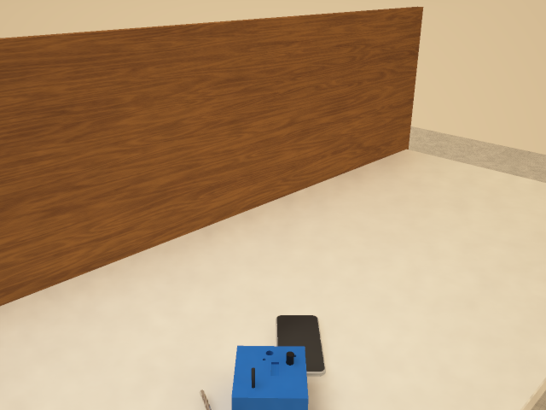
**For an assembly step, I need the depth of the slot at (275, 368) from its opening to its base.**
0.003 m

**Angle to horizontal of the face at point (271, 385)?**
0°

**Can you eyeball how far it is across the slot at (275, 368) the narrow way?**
0.010 m

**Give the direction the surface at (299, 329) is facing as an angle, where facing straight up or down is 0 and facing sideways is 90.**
0°

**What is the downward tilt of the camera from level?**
23°

